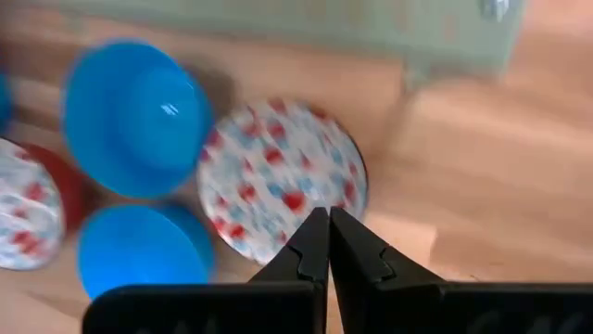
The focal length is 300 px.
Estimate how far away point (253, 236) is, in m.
0.230
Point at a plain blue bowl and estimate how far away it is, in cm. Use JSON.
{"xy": [139, 119], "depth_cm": 27.7}
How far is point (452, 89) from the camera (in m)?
0.231
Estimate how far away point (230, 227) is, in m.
0.229
